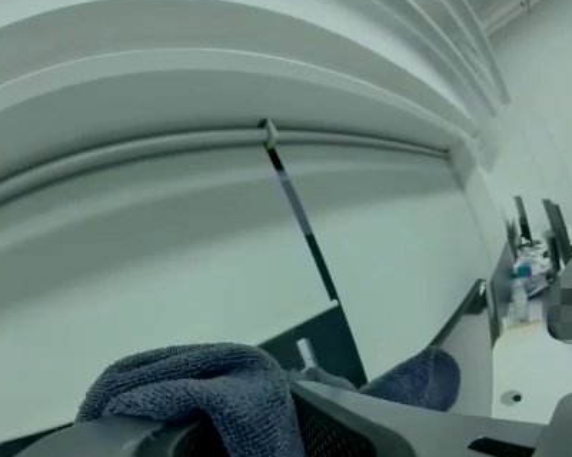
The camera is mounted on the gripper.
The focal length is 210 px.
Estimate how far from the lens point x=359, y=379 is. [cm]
55.6 cm
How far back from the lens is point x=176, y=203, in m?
0.508 m
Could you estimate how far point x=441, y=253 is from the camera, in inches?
40.8 in
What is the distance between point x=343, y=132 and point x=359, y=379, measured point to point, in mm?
950 mm
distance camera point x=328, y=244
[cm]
68.0 cm
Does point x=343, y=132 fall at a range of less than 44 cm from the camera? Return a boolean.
False
